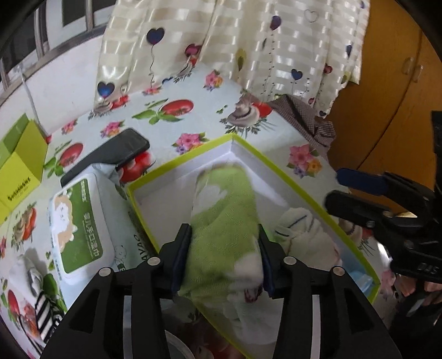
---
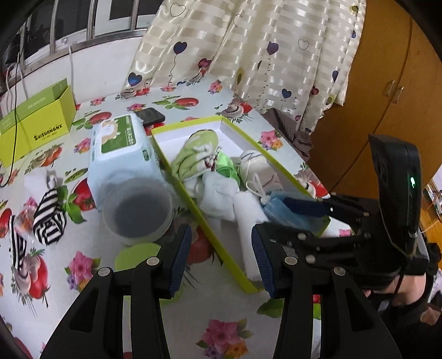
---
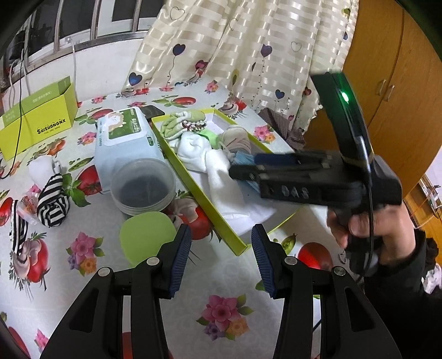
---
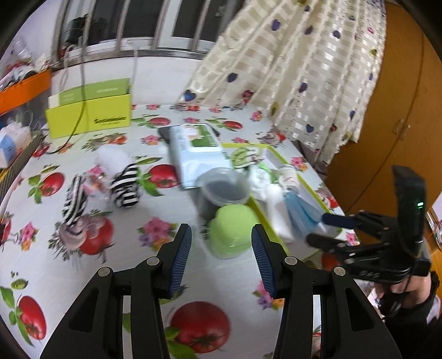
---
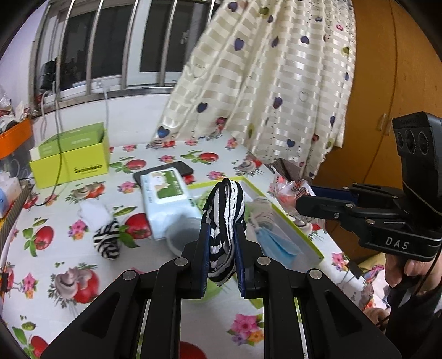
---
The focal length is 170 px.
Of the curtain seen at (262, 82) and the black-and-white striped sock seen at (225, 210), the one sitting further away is the curtain.
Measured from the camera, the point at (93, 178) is 15.3 inches away.
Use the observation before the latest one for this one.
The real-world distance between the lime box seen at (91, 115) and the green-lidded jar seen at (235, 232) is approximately 17.9 inches.
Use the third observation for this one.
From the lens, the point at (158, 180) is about 6.6 inches away.
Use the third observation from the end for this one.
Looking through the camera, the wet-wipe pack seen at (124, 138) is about 7.5 inches away.
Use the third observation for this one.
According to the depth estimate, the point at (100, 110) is 14.1 inches from the camera.
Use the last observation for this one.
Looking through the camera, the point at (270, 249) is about 10.5 inches away.
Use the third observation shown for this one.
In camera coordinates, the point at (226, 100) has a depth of 17.1 inches.
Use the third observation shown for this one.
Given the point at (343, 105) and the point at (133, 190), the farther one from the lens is the point at (133, 190).
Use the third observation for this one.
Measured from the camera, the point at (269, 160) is 8.7 inches away.
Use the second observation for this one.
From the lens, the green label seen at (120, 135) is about 7.5 inches away.
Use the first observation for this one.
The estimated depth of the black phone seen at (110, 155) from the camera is 8.8 inches.
